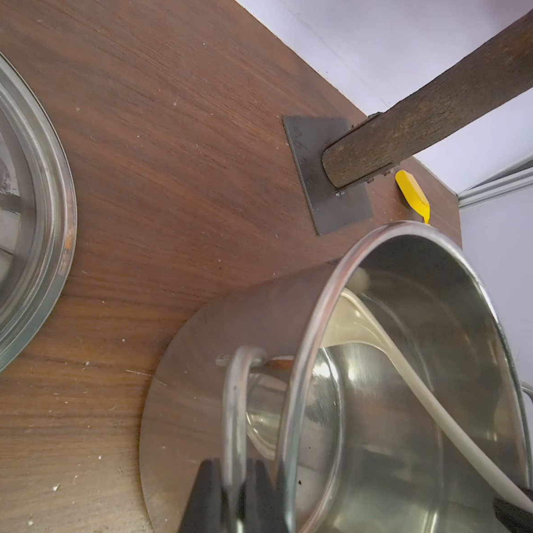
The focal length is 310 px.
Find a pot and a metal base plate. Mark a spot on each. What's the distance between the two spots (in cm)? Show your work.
Pot: pixel (301, 416), depth ~ 11.1 cm
Metal base plate: pixel (340, 208), depth ~ 43.1 cm
Offset across the image ~ 19.5 cm
Depth offset = 43.1 - 11.1 = 32.0 cm
Distance = sqrt(offset across the image**2 + depth offset**2) = sqrt(19.5**2 + 32.0**2) = 37.5 cm
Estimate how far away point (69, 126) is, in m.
0.241
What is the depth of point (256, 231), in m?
0.340
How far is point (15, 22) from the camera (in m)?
0.231
